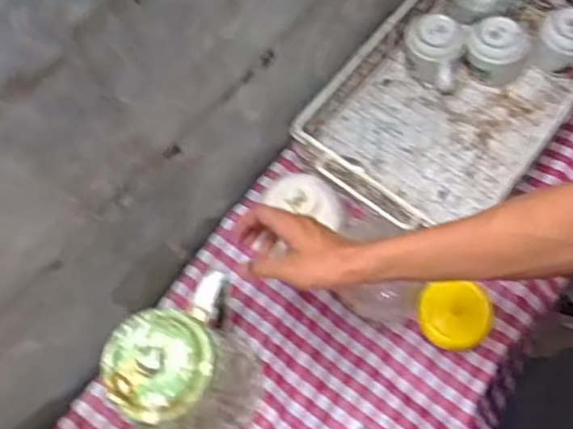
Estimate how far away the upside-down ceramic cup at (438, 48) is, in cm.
87.0
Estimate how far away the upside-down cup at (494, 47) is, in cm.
85.9
